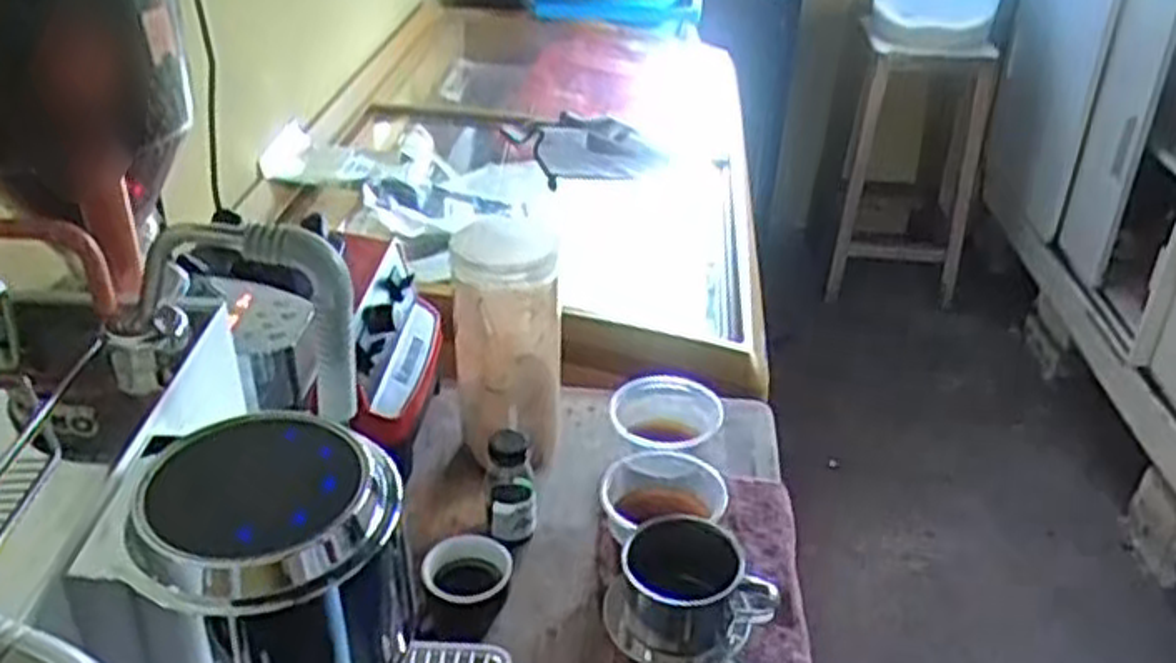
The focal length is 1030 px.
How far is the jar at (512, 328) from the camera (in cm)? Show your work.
Endpoints: (522, 216), (532, 467)
Physical span ≈ 20.9 cm
Span in the image = √((532 - 522)² + (467 - 216)²) = 251 px
Distance from the camera = focal length × physical span / span in the image = 1030 × 20.9 / 251 = 85.8 cm
